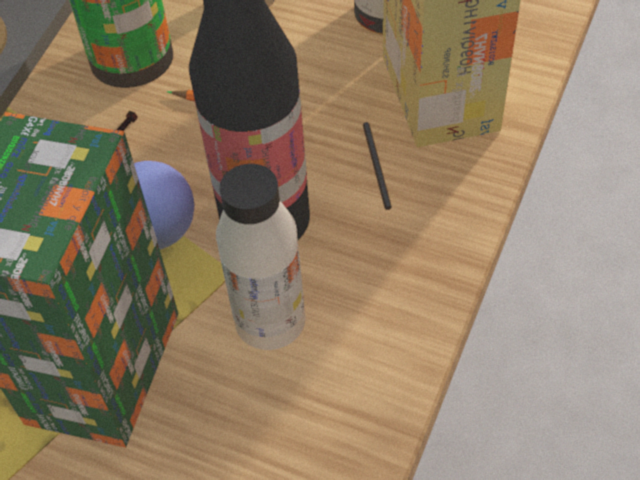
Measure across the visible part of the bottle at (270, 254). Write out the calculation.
Physical size ≈ 4.2 cm
Edges: (221, 262), (298, 251)
Size in the image = sqrt((298 - 221)^2 + (262 - 251)^2) = 78 px
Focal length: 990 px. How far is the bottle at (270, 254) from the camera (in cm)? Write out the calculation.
Distance = focal length * physical size / size in the image = 990 * 4.2 / 78 = 53.3 cm
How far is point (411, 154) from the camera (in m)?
0.680
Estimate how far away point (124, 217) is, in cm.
49.5
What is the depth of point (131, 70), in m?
0.718
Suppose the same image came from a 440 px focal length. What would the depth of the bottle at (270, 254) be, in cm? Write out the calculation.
Distance = focal length * physical size / size in the image = 440 * 4.2 / 78 = 23.7 cm
